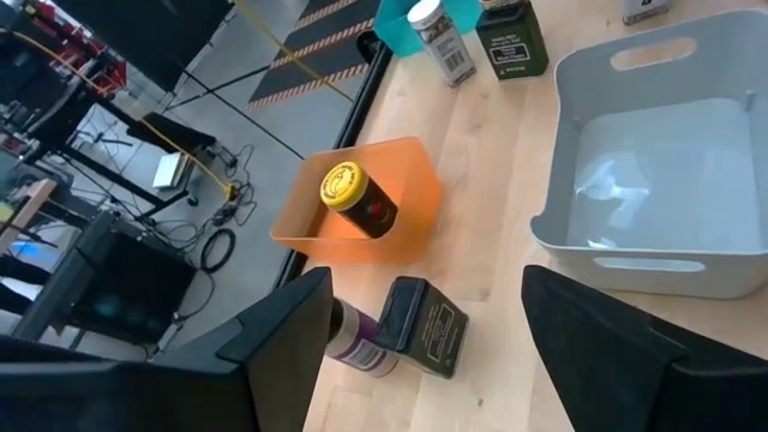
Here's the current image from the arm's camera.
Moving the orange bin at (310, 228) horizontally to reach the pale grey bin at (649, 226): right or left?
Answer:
right
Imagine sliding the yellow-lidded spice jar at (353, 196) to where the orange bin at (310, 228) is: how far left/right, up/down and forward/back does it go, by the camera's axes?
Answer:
left 6.9 cm / down 3.3 cm / forward 15.3 cm
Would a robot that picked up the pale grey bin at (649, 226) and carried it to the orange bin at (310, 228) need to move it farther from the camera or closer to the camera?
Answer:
farther
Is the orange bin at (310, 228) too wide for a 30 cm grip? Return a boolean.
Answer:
false
